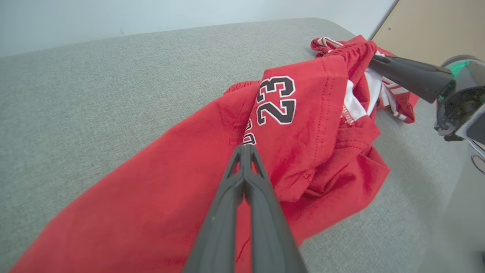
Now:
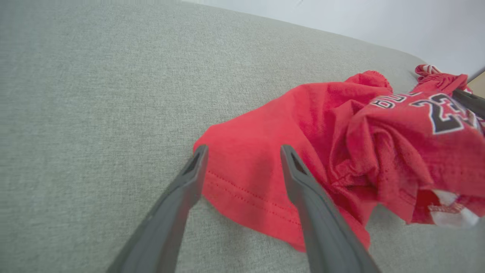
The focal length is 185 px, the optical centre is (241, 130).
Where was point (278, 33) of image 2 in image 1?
[114, 68]
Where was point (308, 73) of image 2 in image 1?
[148, 126]
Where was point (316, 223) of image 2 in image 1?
on the gripper
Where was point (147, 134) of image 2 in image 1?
out of view
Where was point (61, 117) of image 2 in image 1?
out of view
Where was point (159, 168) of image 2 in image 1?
out of view
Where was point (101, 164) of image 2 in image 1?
out of view
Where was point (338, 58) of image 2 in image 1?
[205, 73]
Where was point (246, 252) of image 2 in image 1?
out of view
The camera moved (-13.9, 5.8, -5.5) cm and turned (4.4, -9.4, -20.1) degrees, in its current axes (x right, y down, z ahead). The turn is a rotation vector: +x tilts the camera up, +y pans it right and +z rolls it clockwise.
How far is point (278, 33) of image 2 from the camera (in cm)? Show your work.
Match in image 1: (114, 68)
Lens distortion: small
With the camera's turn undone = (114, 68) rotated by (-4.4, 9.4, 20.1) degrees = (179, 57)
Parallax in x = 179 - 278 = -99 px
Pixels from centre = 179 - 241 = -62 px
Depth = (focal length · move right - pixels from centre · move ahead) / parallax = (185 · (-13.9) - (-62) · (-5.5)) / (-99) = (-2571.5 - 341) / (-99) = -2912.5 / (-99) = 29.4 cm
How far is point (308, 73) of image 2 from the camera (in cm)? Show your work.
Match in image 1: (148, 126)
Lens distortion: small
With the camera's turn undone = (148, 126) rotated by (-4.4, 9.4, 20.1) degrees = (187, 115)
Parallax in x = 187 - 308 = -121 px
Pixels from centre = 187 - 241 = -54 px
Depth = (focal length · move right - pixels from centre · move ahead) / parallax = (185 · (-13.9) - (-54) · (-5.5)) / (-121) = (-2571.5 - 297) / (-121) = -2868.5 / (-121) = 23.7 cm
